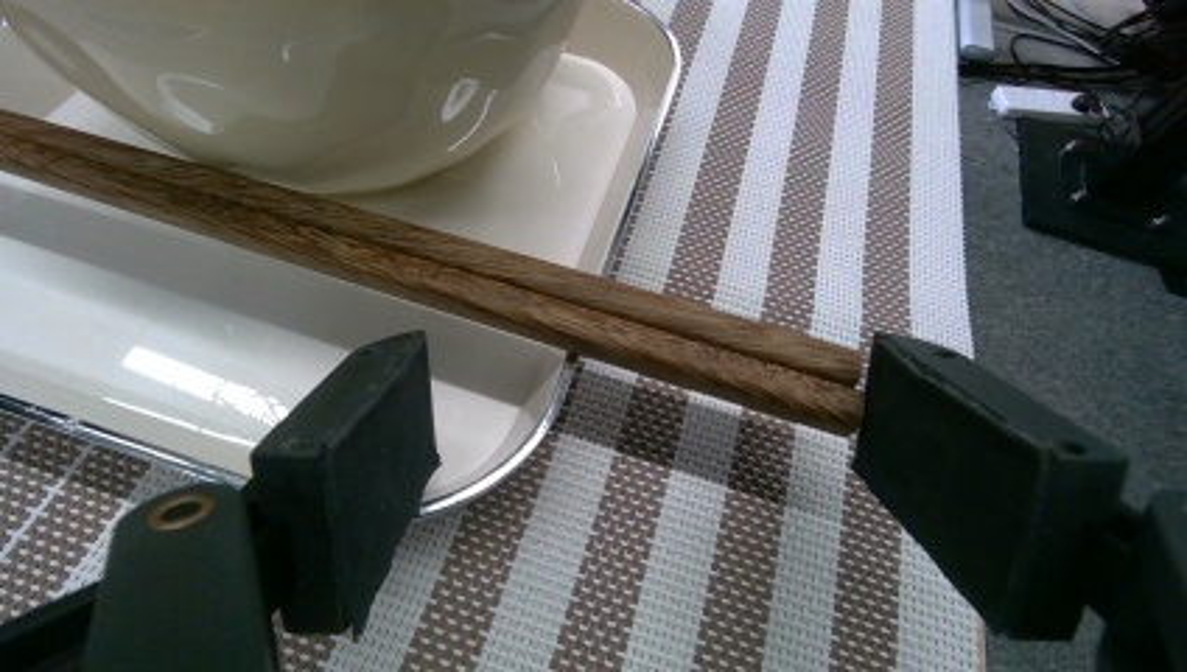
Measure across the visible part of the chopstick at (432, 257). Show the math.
Actual size ≈ 1.3 cm
Opposite edges: (419, 302), (440, 232)
Size in pixels = sqrt((440 - 419)^2 + (302 - 232)^2) = 73 px
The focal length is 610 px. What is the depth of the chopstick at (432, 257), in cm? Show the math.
Distance from the camera = focal length * actual size / size in pixels = 610 * 1.3 / 73 = 10.9 cm
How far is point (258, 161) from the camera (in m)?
0.108
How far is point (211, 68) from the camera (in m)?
0.087
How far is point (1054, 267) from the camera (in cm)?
96.8
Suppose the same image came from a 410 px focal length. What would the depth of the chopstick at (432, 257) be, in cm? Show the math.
Distance from the camera = focal length * actual size / size in pixels = 410 * 1.3 / 73 = 7.3 cm
